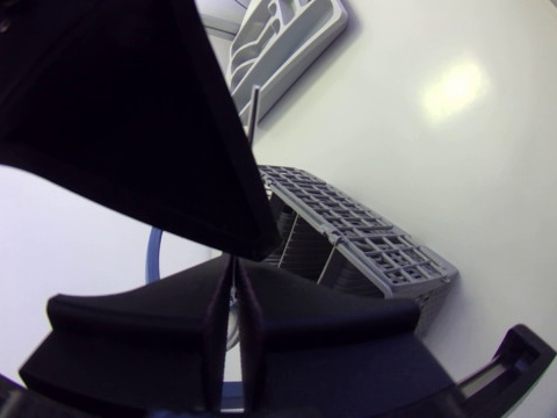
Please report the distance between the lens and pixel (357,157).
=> Somewhere near 30.1 centimeters.
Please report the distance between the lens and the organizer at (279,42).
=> Somewhere near 40.4 centimeters.
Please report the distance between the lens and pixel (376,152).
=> Somewhere near 27.6 centimeters.
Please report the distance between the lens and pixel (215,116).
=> Somewhere near 6.5 centimeters.
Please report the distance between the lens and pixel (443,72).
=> Somewhere near 19.3 centimeters.
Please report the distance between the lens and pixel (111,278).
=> Somewhere near 60.4 centimeters.
